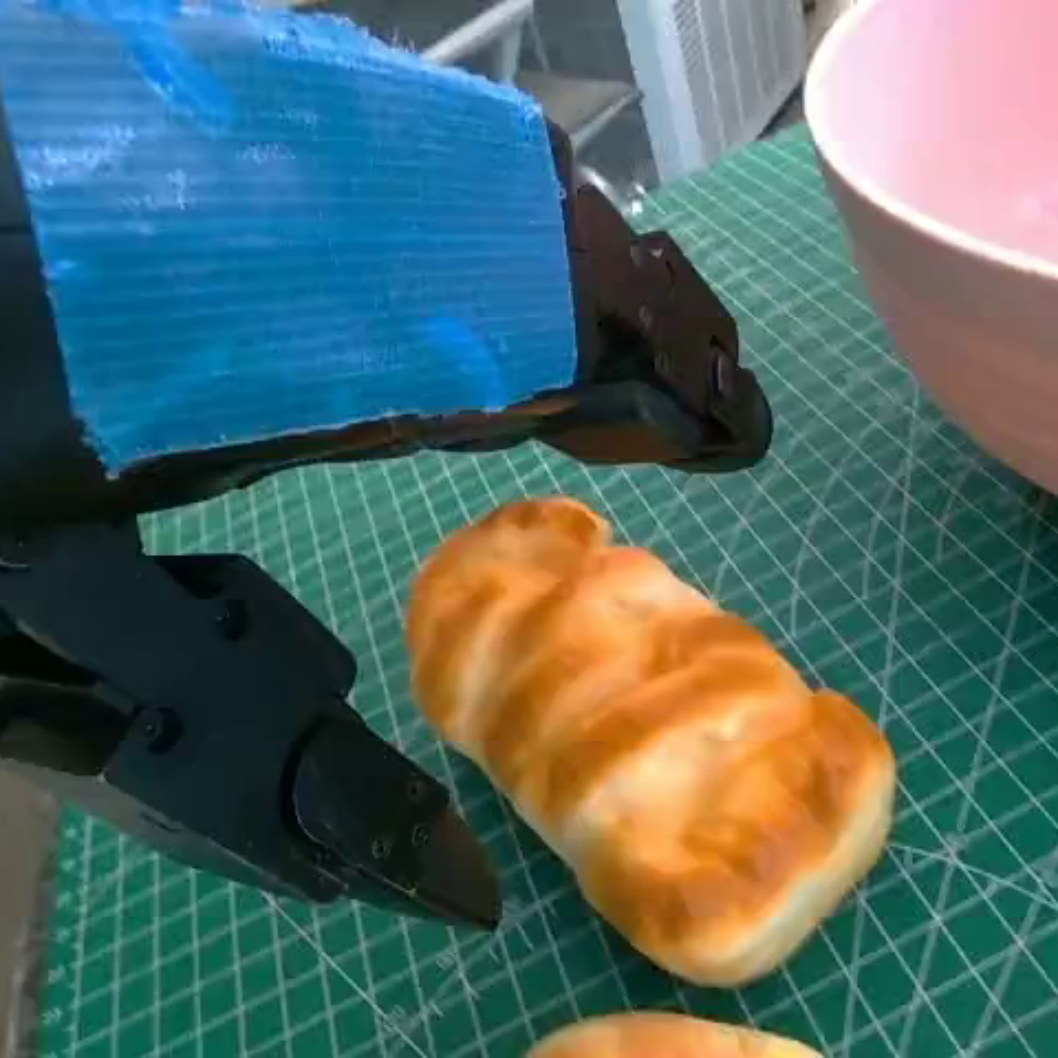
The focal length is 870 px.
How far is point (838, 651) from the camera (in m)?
0.197
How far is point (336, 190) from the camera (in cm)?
6.2
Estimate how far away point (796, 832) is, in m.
0.143
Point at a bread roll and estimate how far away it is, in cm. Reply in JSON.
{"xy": [649, 732], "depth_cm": 15.2}
